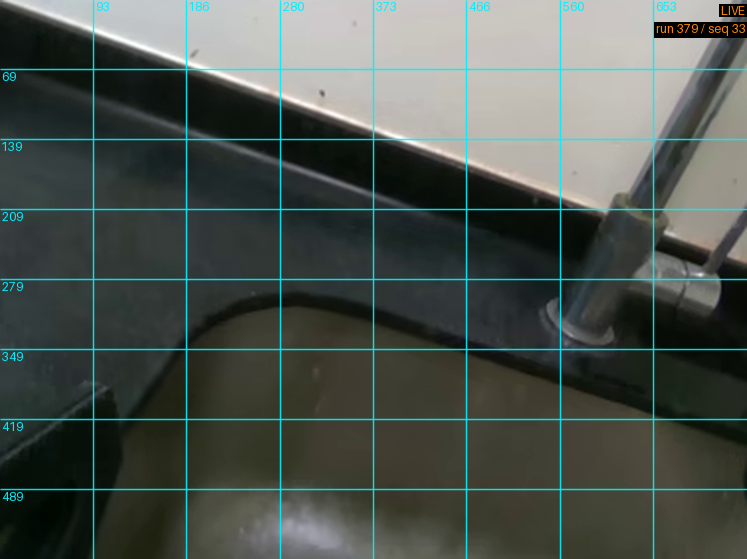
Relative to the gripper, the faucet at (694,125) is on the right.
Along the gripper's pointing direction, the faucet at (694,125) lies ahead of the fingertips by 28.2 cm.
